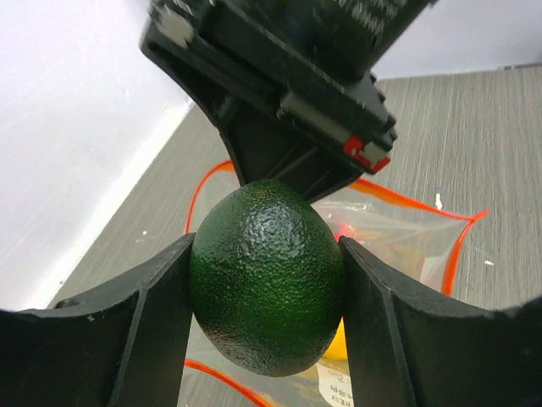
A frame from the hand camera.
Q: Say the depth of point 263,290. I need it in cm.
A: Roughly 10.3 cm from the viewpoint.
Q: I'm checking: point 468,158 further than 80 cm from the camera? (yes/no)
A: No.
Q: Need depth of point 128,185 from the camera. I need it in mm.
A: Point 128,185 sits about 673 mm away.
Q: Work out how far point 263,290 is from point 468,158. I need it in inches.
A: About 17.2 in, straight-line.
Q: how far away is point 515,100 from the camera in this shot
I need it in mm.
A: About 474 mm.
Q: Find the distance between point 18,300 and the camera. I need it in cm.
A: About 52.9 cm.
